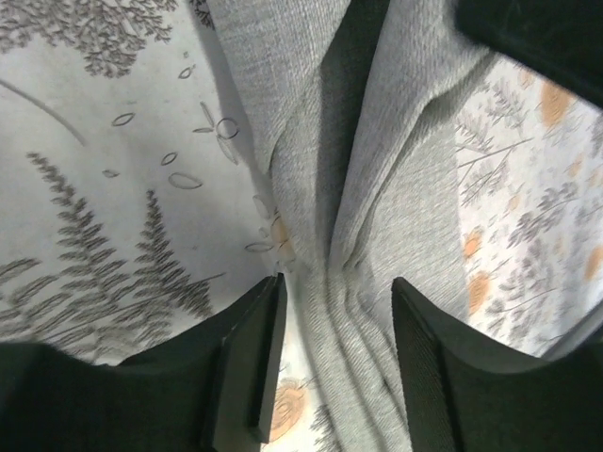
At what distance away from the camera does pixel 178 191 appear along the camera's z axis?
0.125m

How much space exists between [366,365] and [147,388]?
0.146m

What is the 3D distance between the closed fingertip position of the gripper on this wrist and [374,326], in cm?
4.4

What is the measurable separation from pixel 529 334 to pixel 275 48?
0.323m

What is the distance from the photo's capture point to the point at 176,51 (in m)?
0.115

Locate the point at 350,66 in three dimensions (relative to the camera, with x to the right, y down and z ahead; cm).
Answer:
(1.7, -5.5, 13.8)

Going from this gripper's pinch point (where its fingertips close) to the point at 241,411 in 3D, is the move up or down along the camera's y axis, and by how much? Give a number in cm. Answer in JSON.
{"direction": "down", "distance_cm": 2.2}

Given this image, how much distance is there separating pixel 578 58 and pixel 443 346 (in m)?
0.067

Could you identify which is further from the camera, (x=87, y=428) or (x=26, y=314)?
(x=26, y=314)

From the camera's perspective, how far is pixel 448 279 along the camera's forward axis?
0.199m

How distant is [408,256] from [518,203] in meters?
0.124

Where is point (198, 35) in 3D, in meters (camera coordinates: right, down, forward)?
(-0.029, -0.054, 0.117)

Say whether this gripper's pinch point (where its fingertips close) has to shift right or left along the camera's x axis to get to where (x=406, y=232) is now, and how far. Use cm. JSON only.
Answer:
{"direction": "right", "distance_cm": 3.3}

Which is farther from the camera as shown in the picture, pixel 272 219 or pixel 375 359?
pixel 375 359

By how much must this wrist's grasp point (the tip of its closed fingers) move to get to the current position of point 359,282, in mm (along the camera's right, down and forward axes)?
(11, 3, 15)

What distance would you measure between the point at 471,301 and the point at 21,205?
0.766 ft

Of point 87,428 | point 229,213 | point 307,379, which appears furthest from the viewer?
point 307,379

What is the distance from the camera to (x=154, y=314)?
0.131 m

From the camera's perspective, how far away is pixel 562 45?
0.081 meters

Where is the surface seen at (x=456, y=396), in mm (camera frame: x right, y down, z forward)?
(26, 29, 66)

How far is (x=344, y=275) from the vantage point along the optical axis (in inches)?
6.25

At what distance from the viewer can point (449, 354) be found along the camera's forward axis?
73 mm

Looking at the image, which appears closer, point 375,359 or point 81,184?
point 81,184

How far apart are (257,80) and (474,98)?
0.130 meters

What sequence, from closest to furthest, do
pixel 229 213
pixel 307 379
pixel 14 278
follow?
pixel 14 278 → pixel 229 213 → pixel 307 379

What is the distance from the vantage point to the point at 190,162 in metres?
0.125

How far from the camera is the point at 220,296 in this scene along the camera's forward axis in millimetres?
142
